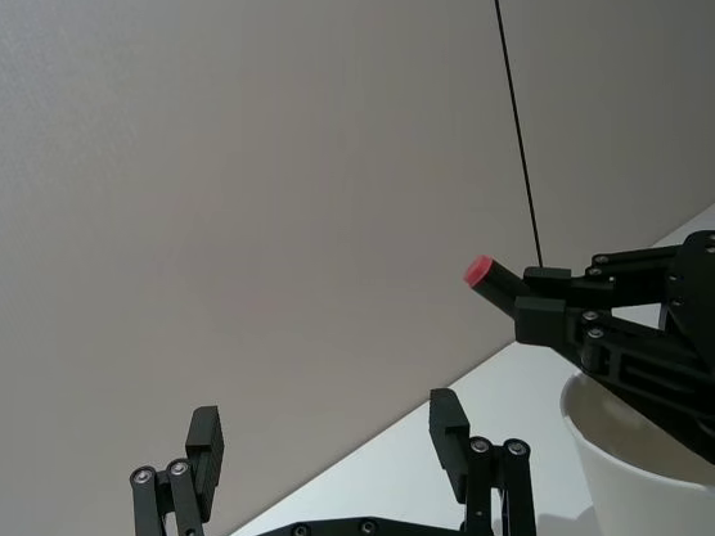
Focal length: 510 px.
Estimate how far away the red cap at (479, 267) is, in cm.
20.7
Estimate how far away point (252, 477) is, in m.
0.360
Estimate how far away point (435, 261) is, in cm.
41.8
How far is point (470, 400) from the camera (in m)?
0.414
